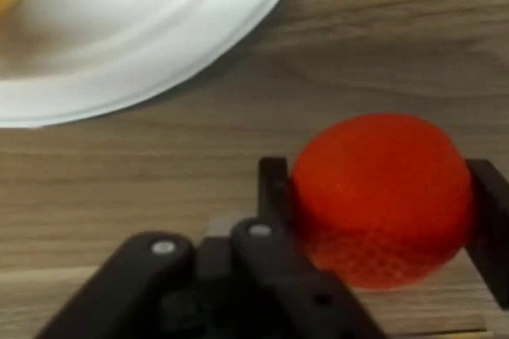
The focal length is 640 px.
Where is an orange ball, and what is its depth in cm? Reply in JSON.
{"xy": [383, 183], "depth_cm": 14.2}
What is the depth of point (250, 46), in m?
0.211
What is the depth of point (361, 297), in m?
0.245
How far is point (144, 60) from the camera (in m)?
0.193
